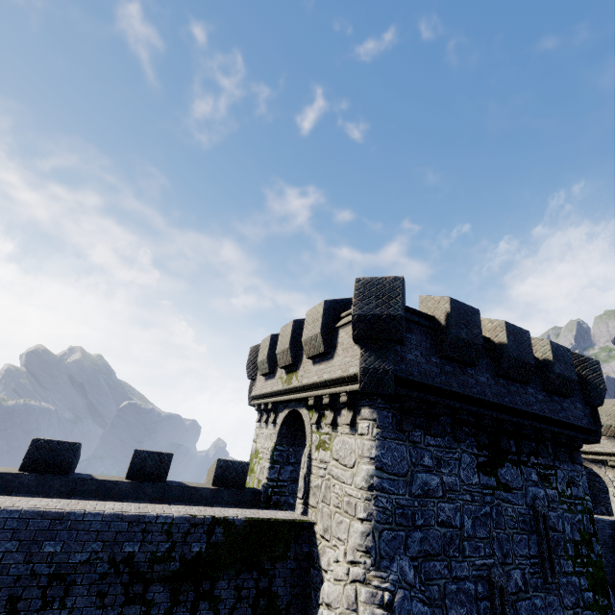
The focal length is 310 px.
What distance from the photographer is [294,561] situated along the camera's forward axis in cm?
837

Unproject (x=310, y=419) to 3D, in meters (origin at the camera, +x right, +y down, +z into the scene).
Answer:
(0.12, 3.95, 10.85)

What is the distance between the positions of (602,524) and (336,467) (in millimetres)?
16565

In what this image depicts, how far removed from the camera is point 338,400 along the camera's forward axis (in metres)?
9.66

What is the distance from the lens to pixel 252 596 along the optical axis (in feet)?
25.3

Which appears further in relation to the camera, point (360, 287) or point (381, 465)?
point (360, 287)

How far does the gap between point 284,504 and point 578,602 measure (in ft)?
31.2

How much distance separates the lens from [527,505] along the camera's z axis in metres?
9.39

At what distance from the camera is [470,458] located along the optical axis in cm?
893

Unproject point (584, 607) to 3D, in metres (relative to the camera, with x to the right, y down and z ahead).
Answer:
(8.28, 8.97, 9.19)

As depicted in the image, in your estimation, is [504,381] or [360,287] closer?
[360,287]

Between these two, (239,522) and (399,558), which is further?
(239,522)

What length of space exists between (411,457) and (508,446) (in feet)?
12.8

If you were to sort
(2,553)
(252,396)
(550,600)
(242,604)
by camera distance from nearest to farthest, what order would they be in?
1. (2,553)
2. (242,604)
3. (550,600)
4. (252,396)

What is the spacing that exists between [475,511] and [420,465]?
2.21 metres

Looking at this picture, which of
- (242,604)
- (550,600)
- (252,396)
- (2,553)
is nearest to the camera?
(2,553)

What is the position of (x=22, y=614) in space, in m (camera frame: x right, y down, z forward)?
(-5.51, 5.93, 5.94)

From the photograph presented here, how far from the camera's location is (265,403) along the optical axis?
14414 millimetres

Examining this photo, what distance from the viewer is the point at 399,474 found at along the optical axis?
7695 millimetres

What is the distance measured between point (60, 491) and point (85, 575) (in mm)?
4332

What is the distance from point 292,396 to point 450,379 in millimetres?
5709

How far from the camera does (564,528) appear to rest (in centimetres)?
986

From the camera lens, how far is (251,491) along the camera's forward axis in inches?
474
